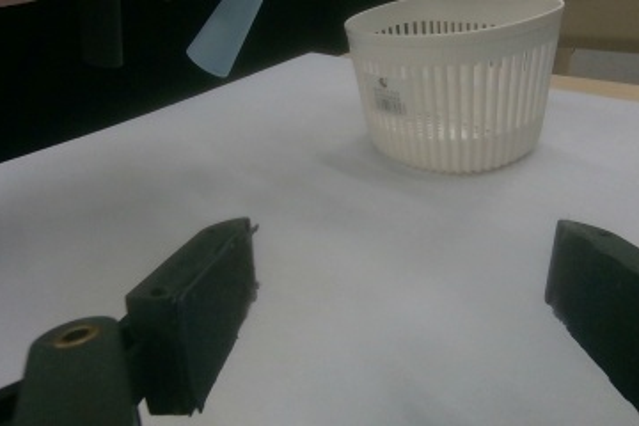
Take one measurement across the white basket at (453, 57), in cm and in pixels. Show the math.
Actual size ≈ 13.4 cm
Edges: (359, 86), (547, 86)
Size in the image = 547 − 359 = 188 px
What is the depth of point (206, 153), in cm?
38.5
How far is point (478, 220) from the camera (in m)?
0.25
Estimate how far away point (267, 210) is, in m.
0.29
